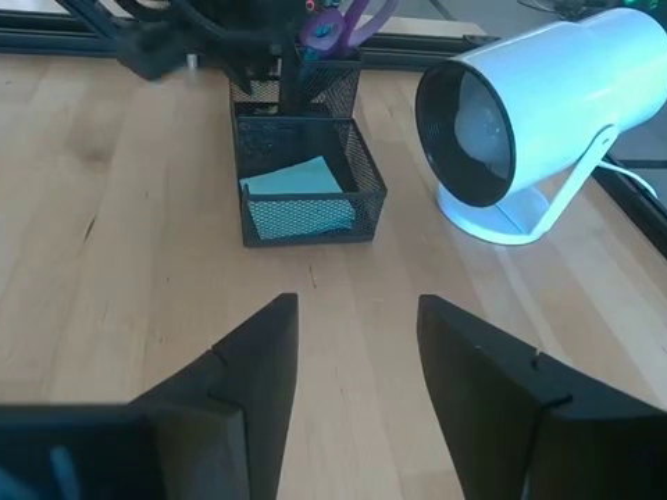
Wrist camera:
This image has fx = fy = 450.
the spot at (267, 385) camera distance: 2.6 inches
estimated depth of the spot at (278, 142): 15.8 inches
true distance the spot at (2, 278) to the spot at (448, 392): 12.3 inches
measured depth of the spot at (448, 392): 3.5 inches
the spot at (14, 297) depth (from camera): 11.0 inches
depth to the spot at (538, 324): 12.8 inches
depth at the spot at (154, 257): 12.5 inches
